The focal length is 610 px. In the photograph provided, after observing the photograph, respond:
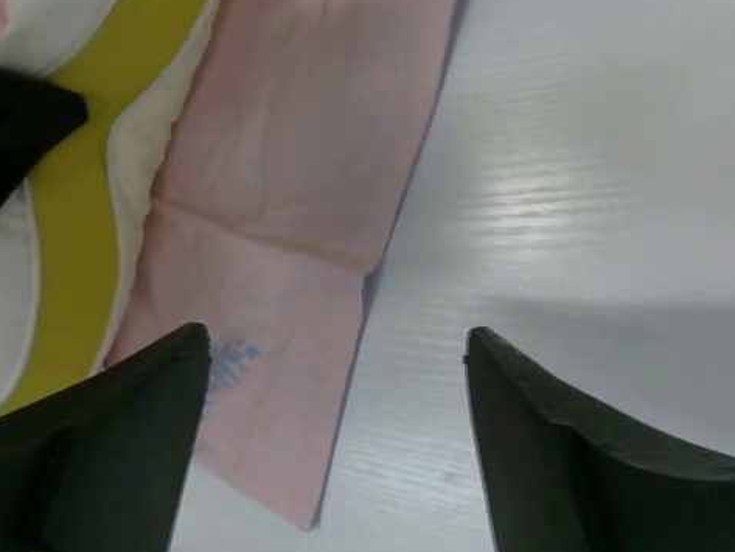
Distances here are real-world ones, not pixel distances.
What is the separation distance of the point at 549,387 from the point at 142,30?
0.22m

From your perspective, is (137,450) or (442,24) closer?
(137,450)

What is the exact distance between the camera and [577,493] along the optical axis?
73 millimetres

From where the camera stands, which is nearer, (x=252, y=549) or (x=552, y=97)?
(x=552, y=97)

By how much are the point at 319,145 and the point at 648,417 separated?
0.550ft

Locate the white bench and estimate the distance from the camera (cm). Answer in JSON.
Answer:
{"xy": [625, 125], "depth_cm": 20.8}

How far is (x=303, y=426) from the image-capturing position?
0.932ft

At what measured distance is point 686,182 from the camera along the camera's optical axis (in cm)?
20.1

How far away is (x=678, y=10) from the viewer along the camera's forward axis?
198 millimetres

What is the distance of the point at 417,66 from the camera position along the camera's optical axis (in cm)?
24.1

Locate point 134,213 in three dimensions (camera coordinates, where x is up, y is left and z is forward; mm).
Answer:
(30, 112, 290)

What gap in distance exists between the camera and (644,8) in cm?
20.2

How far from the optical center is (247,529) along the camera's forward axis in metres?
0.31

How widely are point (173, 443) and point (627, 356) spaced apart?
160 millimetres

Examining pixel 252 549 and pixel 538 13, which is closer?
pixel 538 13

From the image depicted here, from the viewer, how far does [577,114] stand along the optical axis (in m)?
0.22

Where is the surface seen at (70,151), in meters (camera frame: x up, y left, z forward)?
(0.052, 0.124, 0.251)

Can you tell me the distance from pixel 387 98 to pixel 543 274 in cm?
9.4
